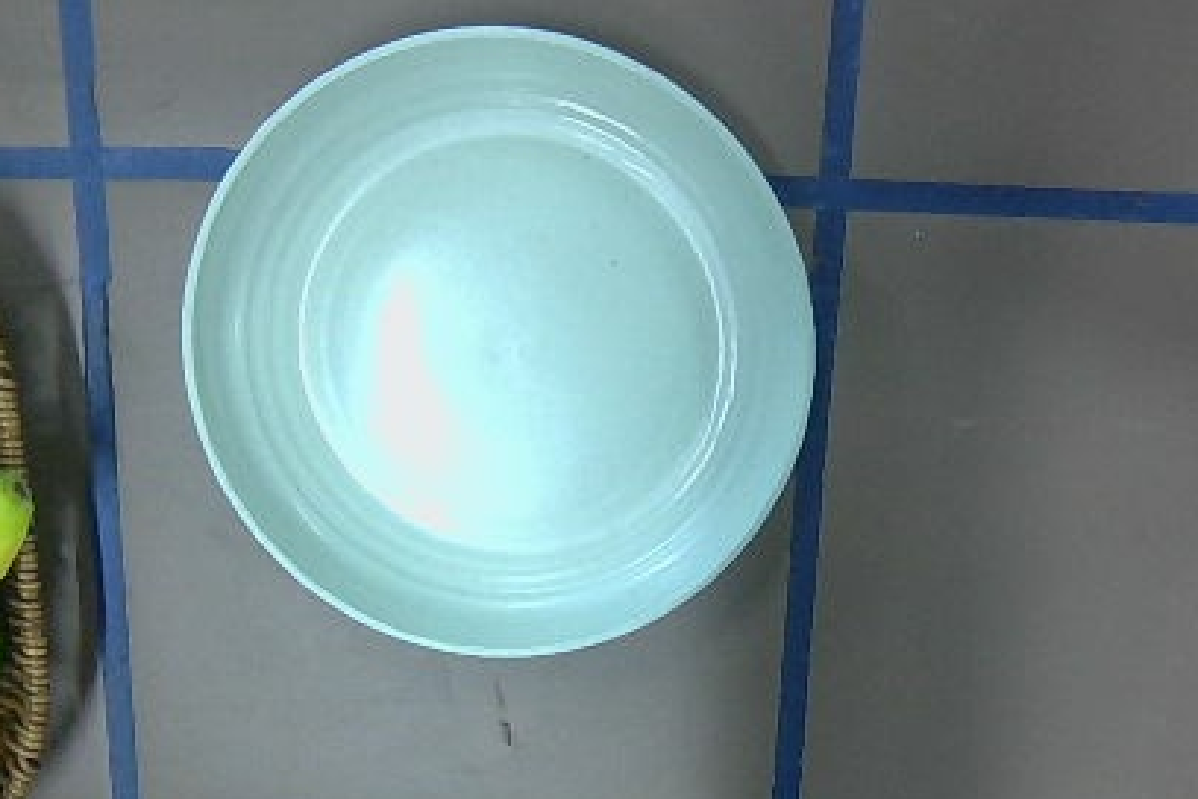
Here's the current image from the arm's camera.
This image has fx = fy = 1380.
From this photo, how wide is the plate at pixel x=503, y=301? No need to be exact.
0.20 m or so.
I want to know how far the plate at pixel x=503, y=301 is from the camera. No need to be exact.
0.44 m from the camera.
